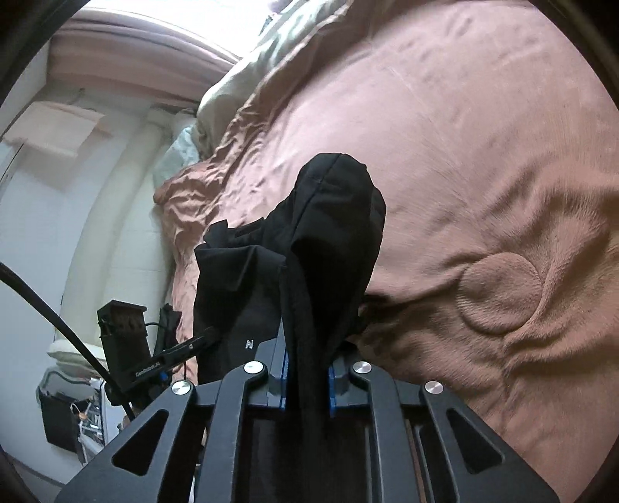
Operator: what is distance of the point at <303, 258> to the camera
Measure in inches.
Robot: 3.8 in
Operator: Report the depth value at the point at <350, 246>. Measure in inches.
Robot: 3.9 in
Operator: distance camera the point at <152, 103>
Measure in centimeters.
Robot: 117.6 cm
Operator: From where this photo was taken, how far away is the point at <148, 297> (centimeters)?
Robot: 101.1 cm
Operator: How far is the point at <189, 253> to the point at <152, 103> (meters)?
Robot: 1.287 m
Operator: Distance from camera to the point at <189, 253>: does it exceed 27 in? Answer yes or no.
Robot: yes
